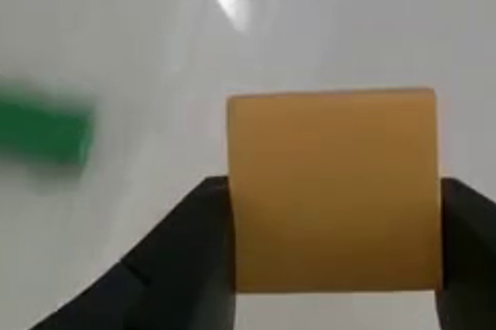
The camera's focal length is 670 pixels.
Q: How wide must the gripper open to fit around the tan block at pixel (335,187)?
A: Approx. 2.8 cm
